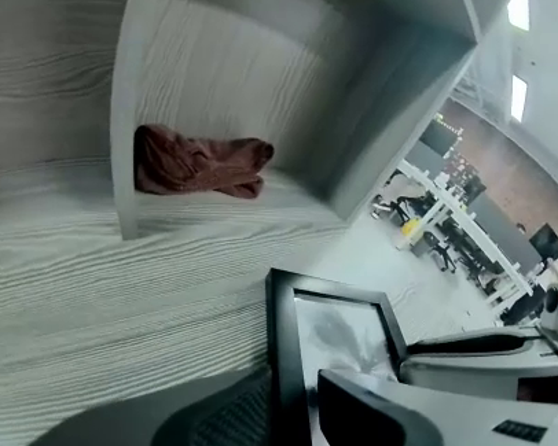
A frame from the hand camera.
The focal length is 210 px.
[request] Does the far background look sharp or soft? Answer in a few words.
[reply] Soft and lacking fine detail
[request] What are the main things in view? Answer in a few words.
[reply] Shelf, reddish-brown cloth, black frame, gripper, desks
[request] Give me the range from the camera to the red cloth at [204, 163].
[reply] 7.6 in.
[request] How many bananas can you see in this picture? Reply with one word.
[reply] Zero
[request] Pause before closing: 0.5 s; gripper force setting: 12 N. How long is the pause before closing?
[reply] The pause before closing is 0.5 s.
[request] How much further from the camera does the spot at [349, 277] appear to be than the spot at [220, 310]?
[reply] 2.8 in.
